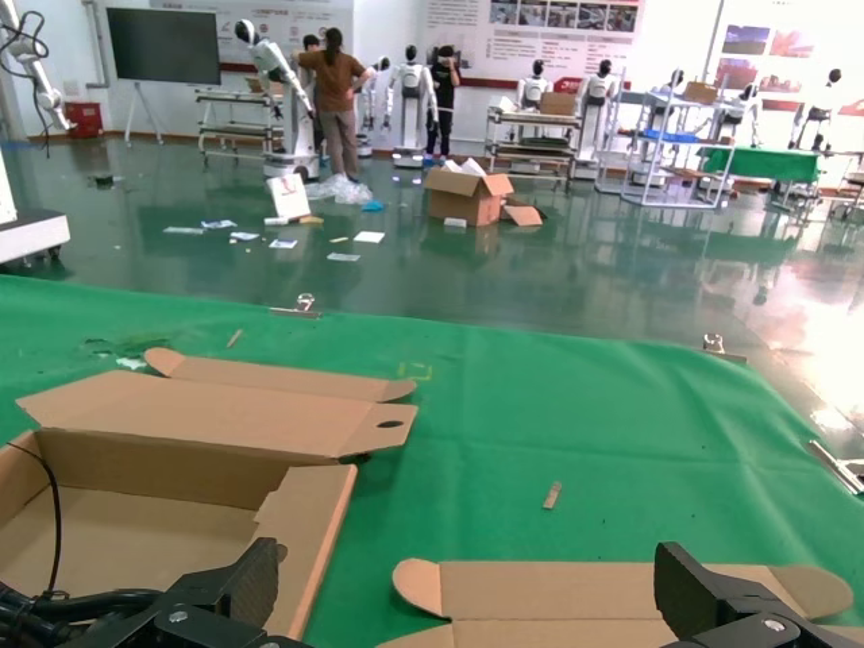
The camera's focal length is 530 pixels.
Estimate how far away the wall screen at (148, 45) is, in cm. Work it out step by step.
Real size ~ 112.3 cm
Endpoints: (110, 43), (217, 49)
Size in pixels = sqrt((217 - 110)**2 + (49 - 43)**2) = 107 px
Distance = focal length * real size / size in pixels = 530 * 112.3 / 107 = 556.3 cm
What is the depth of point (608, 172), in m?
5.51
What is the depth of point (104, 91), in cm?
559.9
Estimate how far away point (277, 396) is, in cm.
53.6
